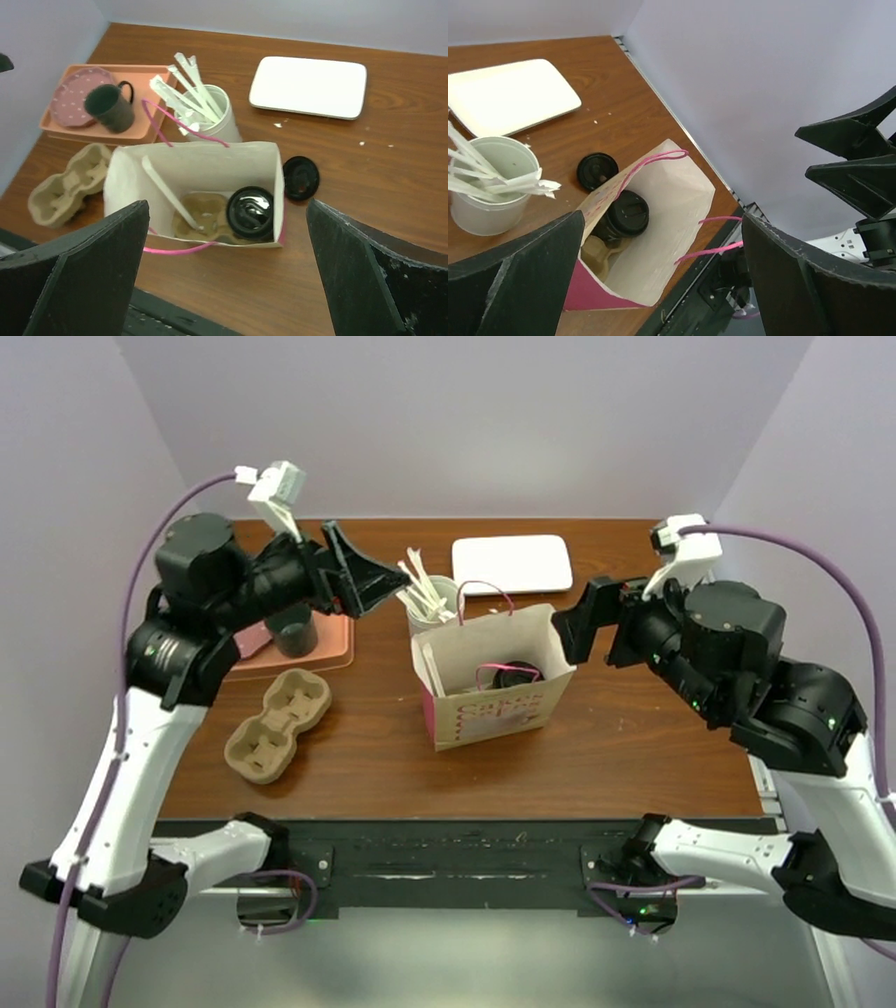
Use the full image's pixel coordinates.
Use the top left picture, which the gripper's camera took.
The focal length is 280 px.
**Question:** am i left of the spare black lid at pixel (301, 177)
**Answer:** yes

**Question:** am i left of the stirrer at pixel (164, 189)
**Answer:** no

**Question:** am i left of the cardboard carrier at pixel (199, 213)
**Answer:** no

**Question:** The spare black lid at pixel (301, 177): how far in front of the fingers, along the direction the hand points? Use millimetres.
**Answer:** 271mm

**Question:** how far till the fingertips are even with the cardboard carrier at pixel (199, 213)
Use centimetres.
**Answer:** 21.9cm

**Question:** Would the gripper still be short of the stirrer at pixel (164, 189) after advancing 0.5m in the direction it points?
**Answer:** no

